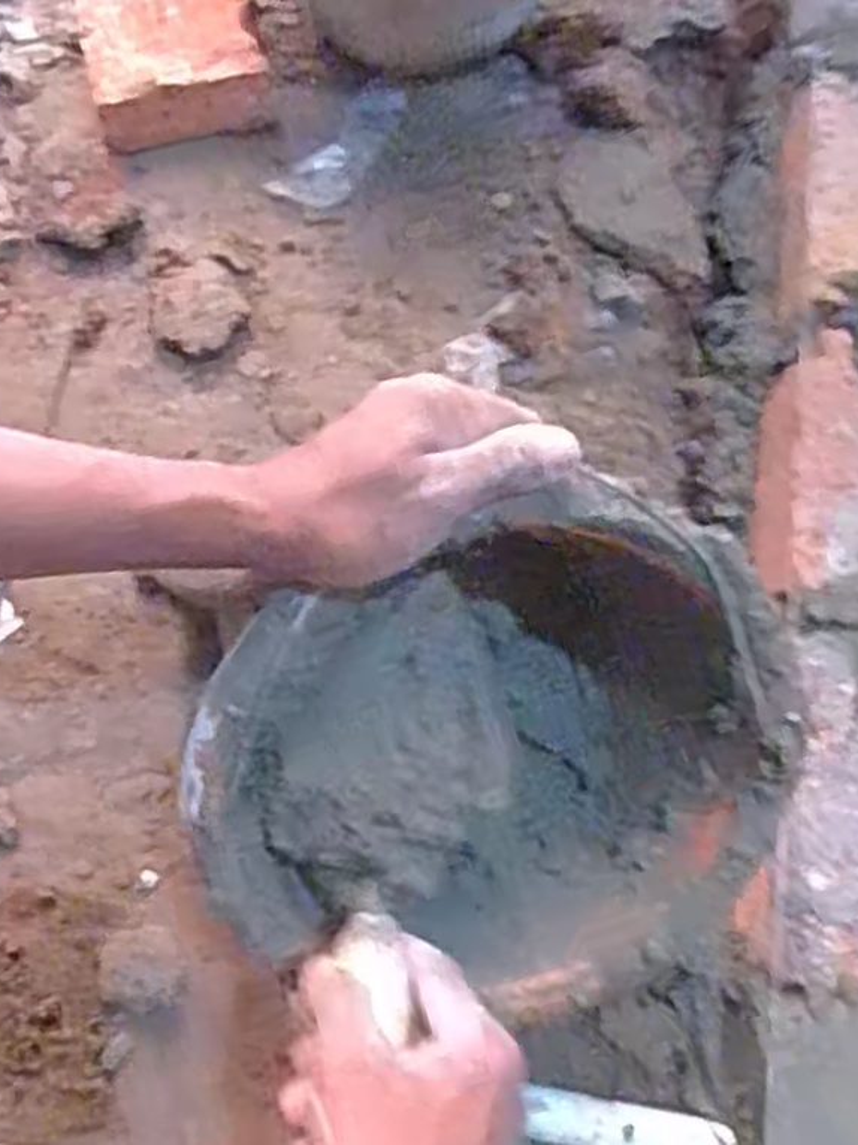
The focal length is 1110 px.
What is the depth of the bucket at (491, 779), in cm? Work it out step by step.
Edge pixels: (182, 749), (795, 745)
Physical span: about 28.0 cm
Span in pixels = sqrt((795 - 182)^2 + (749 - 745)^2) = 613 px
Distance = focal length * physical span / span in pixels = 1110 * 28.0 / 613 = 50.7 cm
